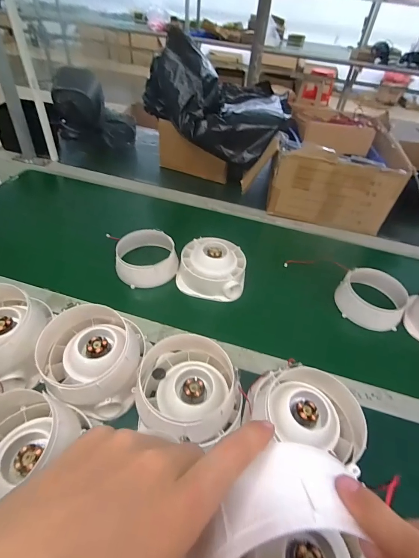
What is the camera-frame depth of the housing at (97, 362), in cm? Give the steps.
Edges: (92, 303), (92, 419)
Actual size parallel to the image plane ≈ 16.1 cm
Apparent size = 419 − 303 = 116 px
Focal length ≈ 300 px
Distance = focal length × actual size ÷ apparent size = 300 × 16.1 ÷ 116 = 41.6 cm
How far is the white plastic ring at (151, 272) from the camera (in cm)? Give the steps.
Edges: (115, 259), (178, 260)
Actual size parallel to the image plane ≈ 12.7 cm
Apparent size = √((178 − 115)² + (260 − 259)²) = 63 px
Distance = focal length × actual size ÷ apparent size = 300 × 12.7 ÷ 63 = 60.5 cm
